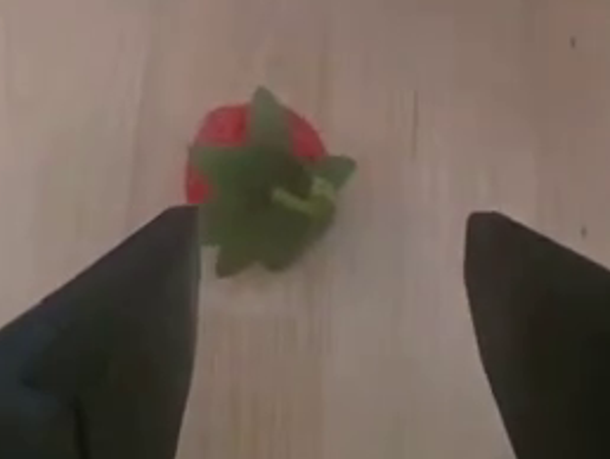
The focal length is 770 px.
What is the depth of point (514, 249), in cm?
9.3
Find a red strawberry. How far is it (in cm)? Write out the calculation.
Location: (268, 176)
Endpoints: (197, 135), (310, 242)
Apparent size = sqrt((310 - 197)**2 + (242 - 135)**2) = 156 px
True size ~ 3.4 cm
Depth = focal length * true size / apparent size = 770 * 3.4 / 156 = 16.8 cm
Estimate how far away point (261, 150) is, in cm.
15.3
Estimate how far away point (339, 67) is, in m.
0.19
